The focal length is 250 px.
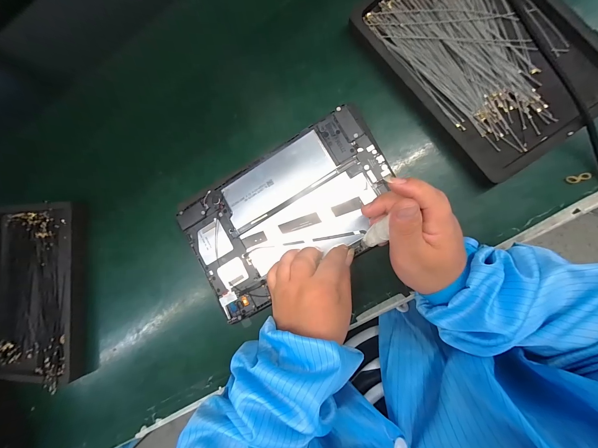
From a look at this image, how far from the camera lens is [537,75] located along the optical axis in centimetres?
25.6

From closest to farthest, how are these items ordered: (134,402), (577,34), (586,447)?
(586,447) < (577,34) < (134,402)

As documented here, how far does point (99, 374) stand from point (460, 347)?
459mm

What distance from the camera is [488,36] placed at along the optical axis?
0.869ft

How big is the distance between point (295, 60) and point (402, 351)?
35.3cm

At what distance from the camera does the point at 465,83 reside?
0.874 ft

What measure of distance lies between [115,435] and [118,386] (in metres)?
0.063

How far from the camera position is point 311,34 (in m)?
0.307

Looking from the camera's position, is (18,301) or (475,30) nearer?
(475,30)

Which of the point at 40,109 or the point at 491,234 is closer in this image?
the point at 491,234

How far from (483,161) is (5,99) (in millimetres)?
969

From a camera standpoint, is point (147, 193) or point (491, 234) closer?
point (491, 234)

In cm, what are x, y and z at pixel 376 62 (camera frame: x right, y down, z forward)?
(9.0, -18.8, 29.4)

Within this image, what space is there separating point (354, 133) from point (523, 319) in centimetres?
21.6

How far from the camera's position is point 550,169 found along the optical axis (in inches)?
10.24

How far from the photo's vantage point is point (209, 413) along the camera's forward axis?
0.231 m

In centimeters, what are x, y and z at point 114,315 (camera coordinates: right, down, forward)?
(-25.6, 12.7, 35.0)

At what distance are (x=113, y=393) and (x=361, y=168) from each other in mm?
439

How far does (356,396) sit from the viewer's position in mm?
242

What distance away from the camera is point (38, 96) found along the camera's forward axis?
18.15 inches

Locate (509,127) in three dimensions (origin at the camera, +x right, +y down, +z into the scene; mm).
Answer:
(216, -99, 259)

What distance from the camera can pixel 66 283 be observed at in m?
0.353

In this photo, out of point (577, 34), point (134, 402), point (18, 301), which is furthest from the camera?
point (18, 301)
